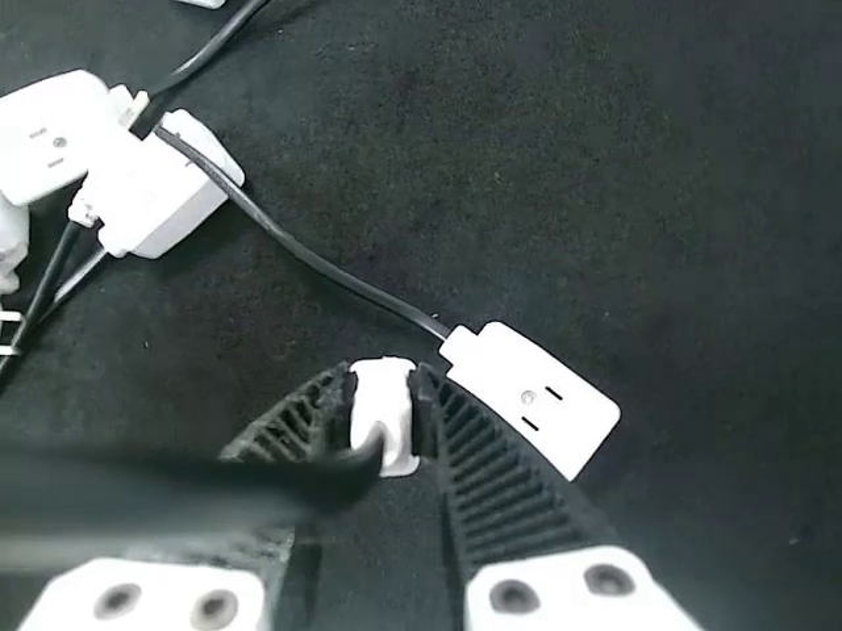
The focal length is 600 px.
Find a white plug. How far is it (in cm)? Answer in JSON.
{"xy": [557, 410], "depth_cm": 18.0}
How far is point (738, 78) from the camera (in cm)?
21.5
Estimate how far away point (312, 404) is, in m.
0.12
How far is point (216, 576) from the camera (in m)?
0.07
